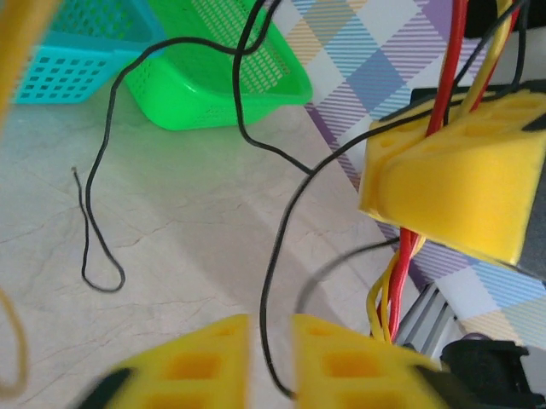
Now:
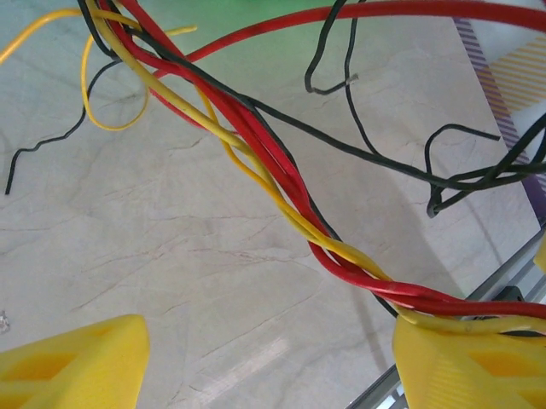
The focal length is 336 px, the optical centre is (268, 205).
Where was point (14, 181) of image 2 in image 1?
out of view
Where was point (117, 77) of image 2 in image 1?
[68, 191]
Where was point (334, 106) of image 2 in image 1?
[247, 208]
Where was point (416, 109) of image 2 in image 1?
[310, 207]
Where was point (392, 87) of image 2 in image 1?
[289, 191]
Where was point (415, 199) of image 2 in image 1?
[319, 277]
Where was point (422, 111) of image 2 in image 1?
[315, 208]
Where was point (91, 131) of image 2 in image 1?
[45, 235]
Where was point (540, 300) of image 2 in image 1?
[431, 353]
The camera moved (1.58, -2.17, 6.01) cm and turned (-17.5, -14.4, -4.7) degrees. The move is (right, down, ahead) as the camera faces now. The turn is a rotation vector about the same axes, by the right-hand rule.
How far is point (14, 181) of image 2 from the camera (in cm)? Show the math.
Match in image 1: out of view, so can't triangulate
Depth ≈ 19.2 cm
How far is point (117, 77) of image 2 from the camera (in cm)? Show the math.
Match in image 1: (68, 191)
Lens distortion: small
Without the rotation = (68, 191) rotated by (17.5, 14.4, 4.7) degrees = (167, 78)
Shift in x = 167 − 117 = 50 px
Pixels from centre = 167 − 268 = -101 px
Depth = (focal length × move right − pixels from centre × move ahead) ÷ shift = (336 × 1.58 − (-101) × 6.01) ÷ 50 = (530.88 − (-607.01)) ÷ 50 = 1137.89 ÷ 50 = 22.8 cm
